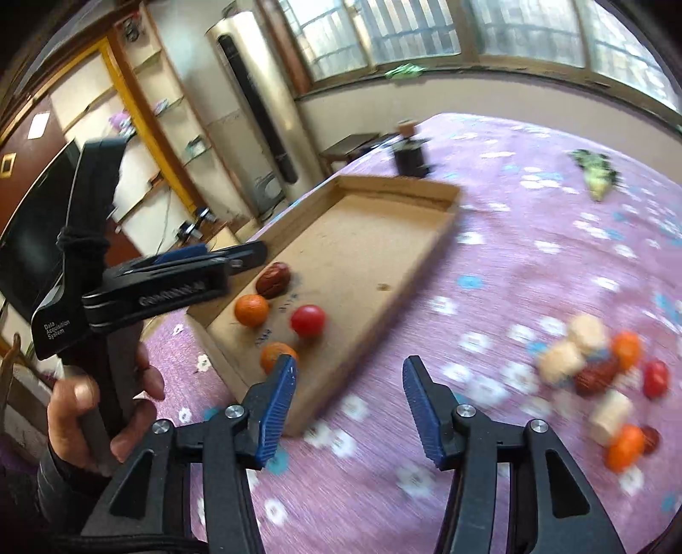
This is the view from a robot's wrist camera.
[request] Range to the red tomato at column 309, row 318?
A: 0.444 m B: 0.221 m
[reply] B
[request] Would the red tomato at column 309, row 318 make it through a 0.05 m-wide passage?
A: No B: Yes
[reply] B
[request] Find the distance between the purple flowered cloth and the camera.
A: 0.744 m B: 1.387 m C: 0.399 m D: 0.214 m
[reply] D
